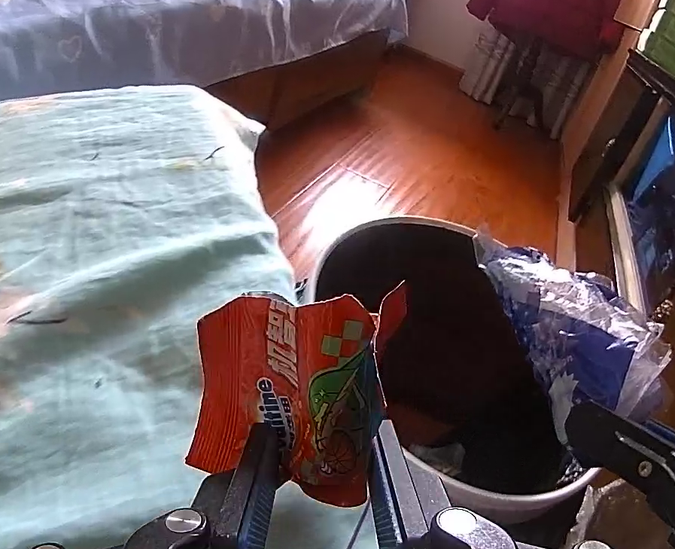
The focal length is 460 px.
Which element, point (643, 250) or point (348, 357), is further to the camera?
point (643, 250)

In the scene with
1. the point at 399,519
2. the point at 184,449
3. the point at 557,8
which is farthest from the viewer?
the point at 557,8

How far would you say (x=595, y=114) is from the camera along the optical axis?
143.1 cm

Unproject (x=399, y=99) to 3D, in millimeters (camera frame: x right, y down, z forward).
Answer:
(264, -738, 1849)

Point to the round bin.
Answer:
(496, 488)

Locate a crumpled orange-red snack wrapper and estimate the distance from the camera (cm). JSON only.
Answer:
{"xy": [290, 379], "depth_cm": 10.6}

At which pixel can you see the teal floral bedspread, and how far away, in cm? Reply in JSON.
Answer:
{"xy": [38, 290], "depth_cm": 17.1}

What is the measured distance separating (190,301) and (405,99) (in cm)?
187.9

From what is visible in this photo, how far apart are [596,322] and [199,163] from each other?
225 mm

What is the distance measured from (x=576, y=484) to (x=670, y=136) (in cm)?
90.9

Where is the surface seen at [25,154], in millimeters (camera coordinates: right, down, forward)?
(-193, -80, 237)

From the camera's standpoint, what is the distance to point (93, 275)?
180 millimetres

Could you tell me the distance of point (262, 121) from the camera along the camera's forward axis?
1.11 metres

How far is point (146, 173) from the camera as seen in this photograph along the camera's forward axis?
0.25m

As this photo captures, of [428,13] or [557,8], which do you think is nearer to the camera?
[557,8]

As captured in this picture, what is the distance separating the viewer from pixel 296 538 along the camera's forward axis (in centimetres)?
12.5

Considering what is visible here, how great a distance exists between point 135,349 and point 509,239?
4.096 feet

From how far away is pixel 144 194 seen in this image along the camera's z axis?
233 mm

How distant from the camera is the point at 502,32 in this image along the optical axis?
6.242 feet

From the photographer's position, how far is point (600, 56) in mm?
1556
